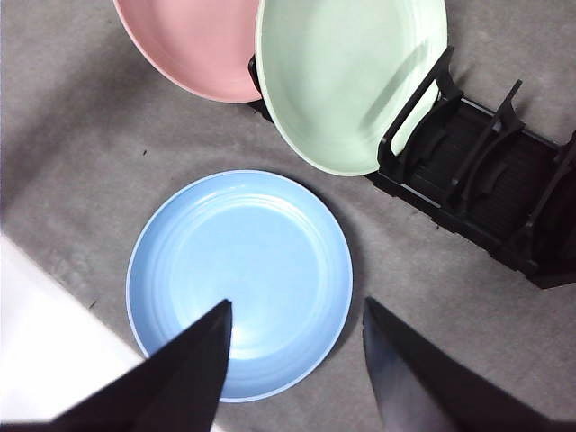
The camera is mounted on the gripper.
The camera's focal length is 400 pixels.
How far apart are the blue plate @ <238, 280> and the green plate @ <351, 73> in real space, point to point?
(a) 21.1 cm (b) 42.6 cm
a
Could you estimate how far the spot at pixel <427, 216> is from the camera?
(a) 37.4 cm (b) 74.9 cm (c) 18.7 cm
a
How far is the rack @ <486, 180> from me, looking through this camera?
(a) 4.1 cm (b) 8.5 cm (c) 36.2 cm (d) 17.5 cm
c
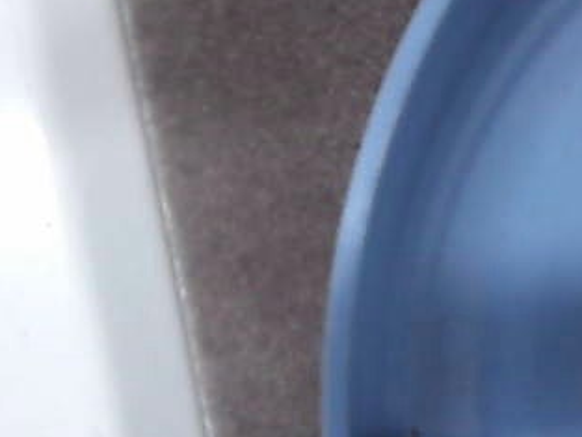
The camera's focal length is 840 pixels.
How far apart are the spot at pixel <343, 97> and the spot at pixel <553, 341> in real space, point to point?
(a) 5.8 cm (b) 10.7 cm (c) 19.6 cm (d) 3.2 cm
a
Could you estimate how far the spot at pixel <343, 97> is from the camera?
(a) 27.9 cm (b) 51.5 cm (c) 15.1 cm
c
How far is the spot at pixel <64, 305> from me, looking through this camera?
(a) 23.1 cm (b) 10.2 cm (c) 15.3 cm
c
